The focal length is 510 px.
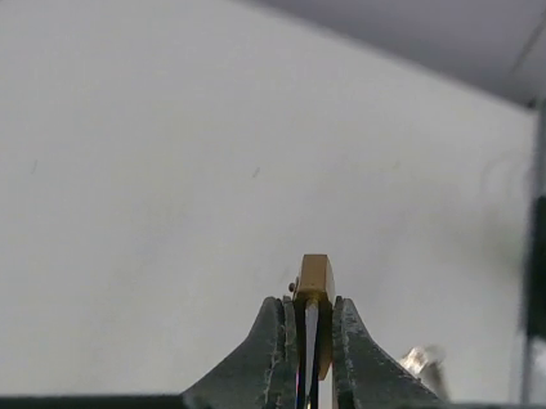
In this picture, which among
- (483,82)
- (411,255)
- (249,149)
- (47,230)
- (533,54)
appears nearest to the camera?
(47,230)

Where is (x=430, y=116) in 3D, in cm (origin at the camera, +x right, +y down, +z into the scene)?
(20.8, -11.6, 66.1)

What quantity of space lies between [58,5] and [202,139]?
0.938 feet

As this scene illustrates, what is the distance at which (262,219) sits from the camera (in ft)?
1.705

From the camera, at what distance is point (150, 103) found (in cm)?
60.0

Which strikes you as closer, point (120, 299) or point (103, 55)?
point (120, 299)

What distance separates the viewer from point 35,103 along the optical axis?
1.888 ft

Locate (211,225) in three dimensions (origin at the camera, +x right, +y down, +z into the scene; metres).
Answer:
(-0.060, 0.022, 0.506)

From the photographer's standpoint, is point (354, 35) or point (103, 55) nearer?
point (103, 55)

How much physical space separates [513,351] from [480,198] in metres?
0.193

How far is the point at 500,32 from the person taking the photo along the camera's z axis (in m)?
0.696

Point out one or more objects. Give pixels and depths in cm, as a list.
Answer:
- small brass padlock (317, 277): 14.4 cm

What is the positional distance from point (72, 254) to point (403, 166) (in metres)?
0.370

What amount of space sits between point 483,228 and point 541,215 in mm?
82

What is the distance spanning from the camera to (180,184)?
533 mm

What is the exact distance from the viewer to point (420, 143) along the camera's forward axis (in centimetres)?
62.6

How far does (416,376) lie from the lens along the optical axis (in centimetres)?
43.3

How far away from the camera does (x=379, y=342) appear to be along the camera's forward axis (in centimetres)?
45.1
